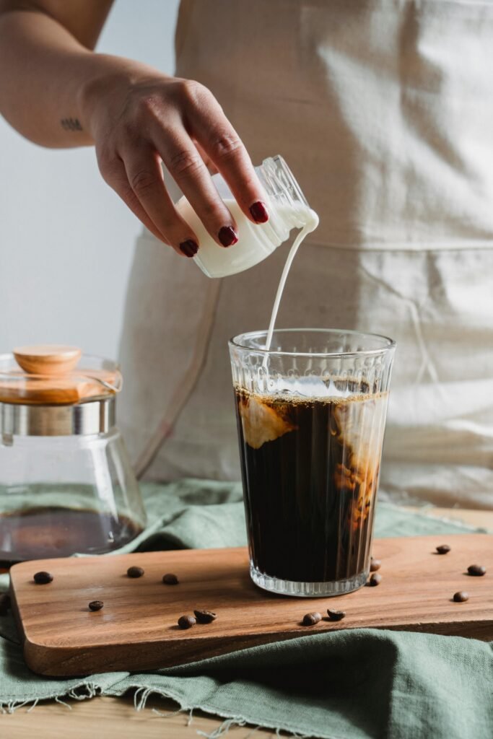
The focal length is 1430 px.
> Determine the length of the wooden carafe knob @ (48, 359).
1.5in.
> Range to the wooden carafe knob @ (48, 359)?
34.7in.
